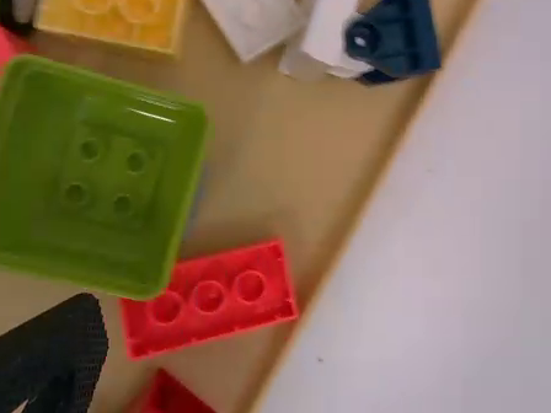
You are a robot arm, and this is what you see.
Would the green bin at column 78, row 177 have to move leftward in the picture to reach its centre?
no
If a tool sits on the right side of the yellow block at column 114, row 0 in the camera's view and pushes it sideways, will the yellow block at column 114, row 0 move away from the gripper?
yes
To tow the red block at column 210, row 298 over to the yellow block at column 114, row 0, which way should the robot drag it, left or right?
left
